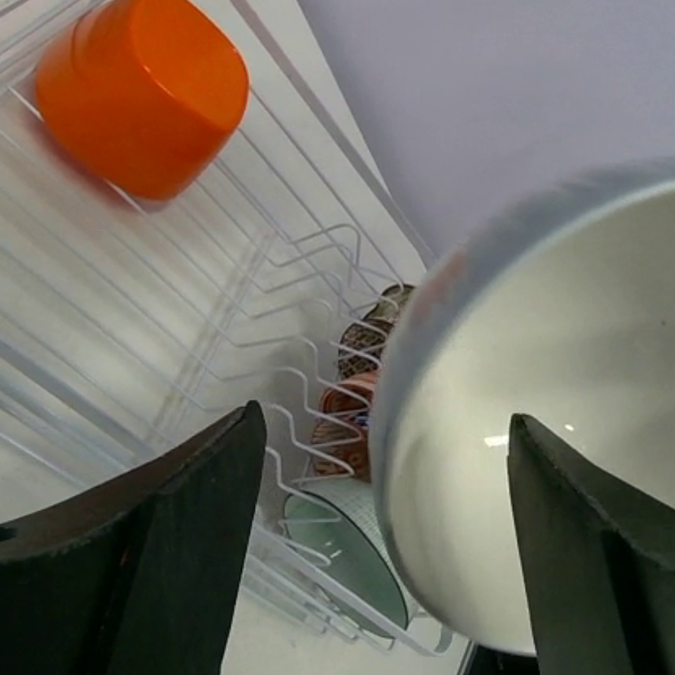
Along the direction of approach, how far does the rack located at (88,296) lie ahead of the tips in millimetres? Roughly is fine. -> 190 millimetres from the fingertips.
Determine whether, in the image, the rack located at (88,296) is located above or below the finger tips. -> In the image, the rack located at (88,296) is above the finger tips.
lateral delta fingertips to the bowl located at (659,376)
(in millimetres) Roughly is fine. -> From here, 76 millimetres to the right.
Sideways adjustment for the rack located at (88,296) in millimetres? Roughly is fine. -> 196 millimetres to the left to line up with the rack located at (88,296).
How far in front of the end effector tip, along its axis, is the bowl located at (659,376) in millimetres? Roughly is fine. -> Looks like 28 millimetres.
